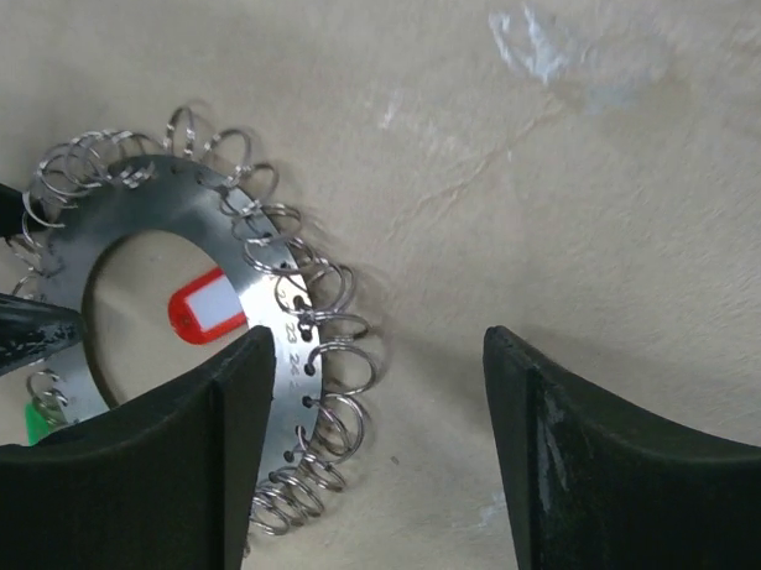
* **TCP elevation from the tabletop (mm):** 20
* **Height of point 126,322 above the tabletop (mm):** 0
